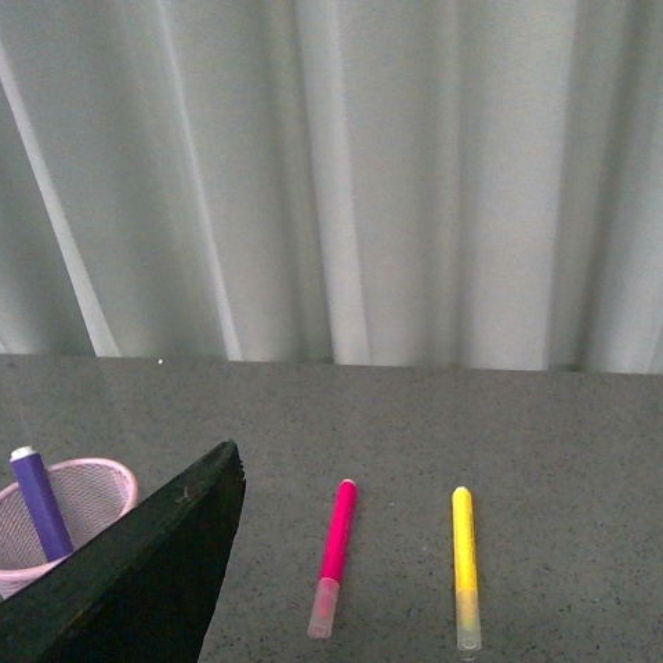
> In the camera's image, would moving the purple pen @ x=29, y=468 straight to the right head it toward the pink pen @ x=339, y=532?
yes
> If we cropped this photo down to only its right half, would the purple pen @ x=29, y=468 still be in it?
no
